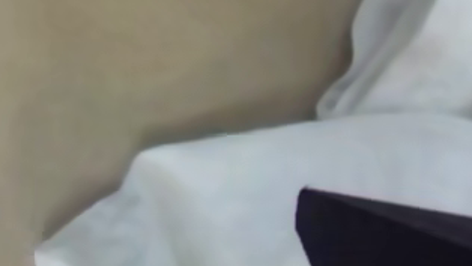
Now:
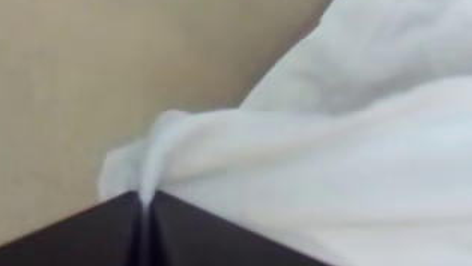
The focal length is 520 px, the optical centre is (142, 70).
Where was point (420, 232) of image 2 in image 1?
out of view
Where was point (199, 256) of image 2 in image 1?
on the gripper
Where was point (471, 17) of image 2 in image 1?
out of view
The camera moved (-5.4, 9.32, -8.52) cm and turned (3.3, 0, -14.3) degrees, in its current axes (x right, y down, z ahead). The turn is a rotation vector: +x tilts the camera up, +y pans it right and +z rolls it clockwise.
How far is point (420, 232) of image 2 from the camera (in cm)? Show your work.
In image 1: out of view, so can't triangulate
Depth by eye: about 20.6 cm
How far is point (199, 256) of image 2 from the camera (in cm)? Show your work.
In image 1: it moves with the camera, so can't triangulate
Depth by eye: about 6.5 cm
